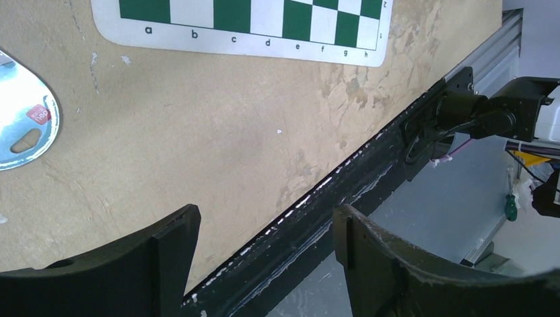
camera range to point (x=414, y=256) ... 3.2in
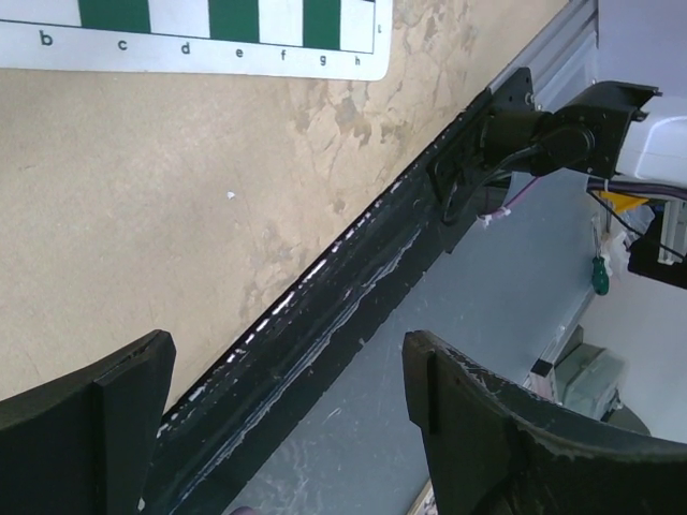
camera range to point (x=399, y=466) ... 22.6in
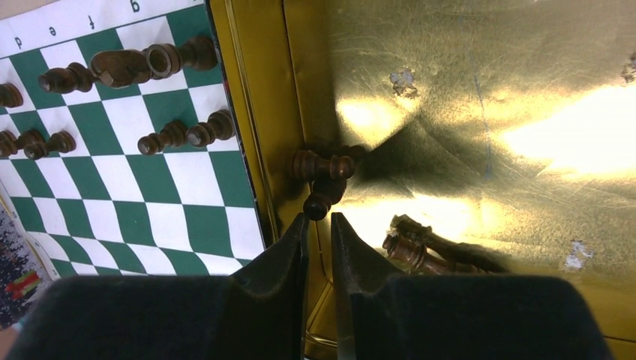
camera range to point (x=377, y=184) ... 6.3in
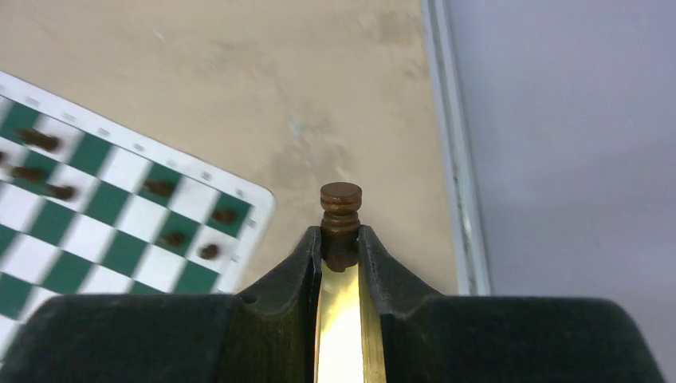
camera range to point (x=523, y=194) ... 13.0in
